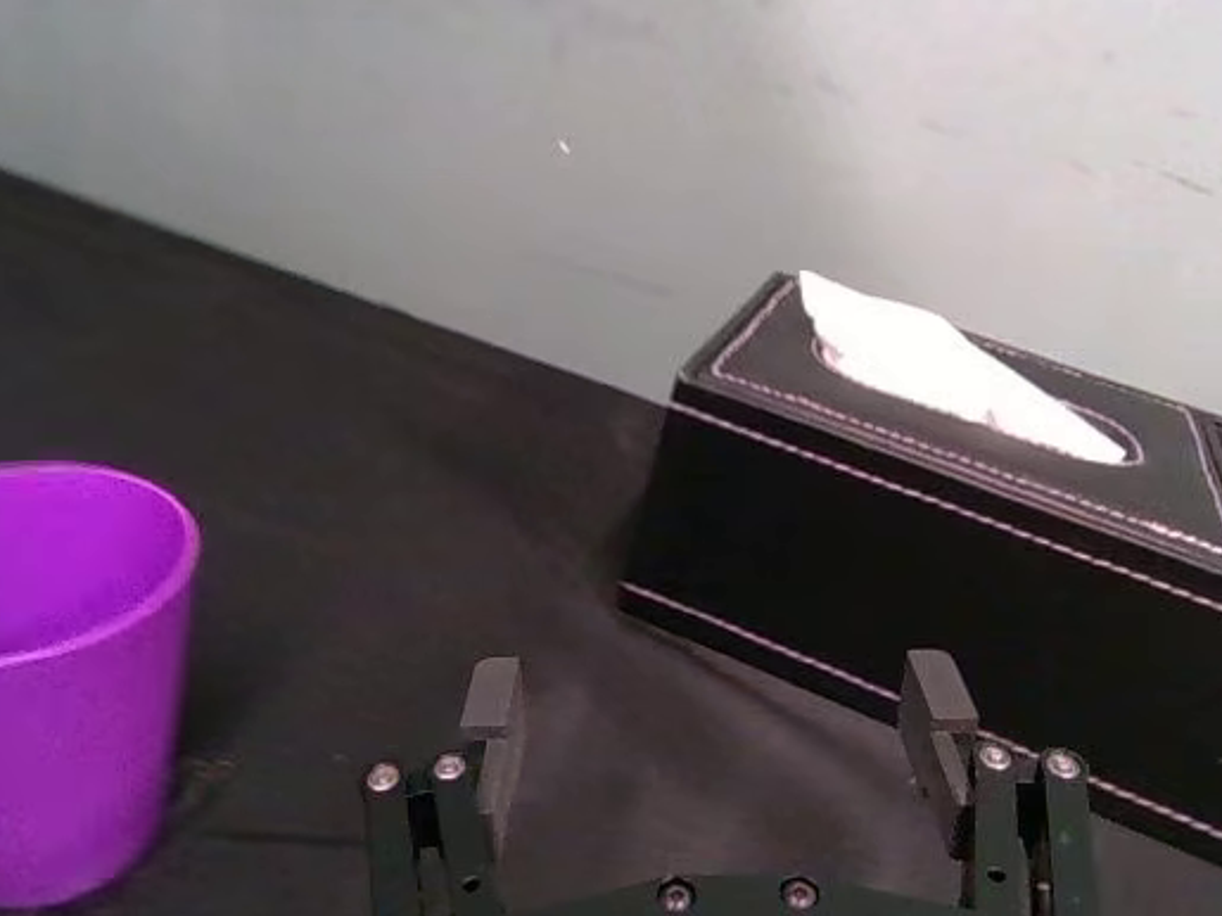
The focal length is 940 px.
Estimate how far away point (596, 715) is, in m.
0.28
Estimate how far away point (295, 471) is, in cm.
36.3
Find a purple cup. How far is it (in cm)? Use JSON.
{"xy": [36, 672], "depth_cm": 16.4}
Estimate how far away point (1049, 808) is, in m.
0.14
